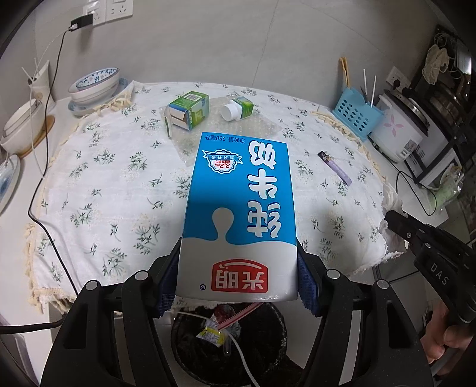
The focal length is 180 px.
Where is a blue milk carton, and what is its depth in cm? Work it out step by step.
Location: (241, 208)
Edge pixels: (183, 220), (295, 215)
Size in pixels = √((295 - 183)² + (220 - 215)²) = 112 px
Actual size ≈ 6.3 cm
Distance = focal length × actual size / size in pixels = 180 × 6.3 / 112 = 10.1 cm
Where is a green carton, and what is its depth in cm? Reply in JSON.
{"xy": [189, 110], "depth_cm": 30.6}
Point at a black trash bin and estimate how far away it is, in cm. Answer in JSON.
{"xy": [229, 342], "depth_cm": 48.6}
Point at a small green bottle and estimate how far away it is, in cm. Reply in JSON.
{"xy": [238, 109], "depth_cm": 35.4}
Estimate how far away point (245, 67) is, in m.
0.450
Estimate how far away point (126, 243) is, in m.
0.209
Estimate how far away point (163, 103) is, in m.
0.386
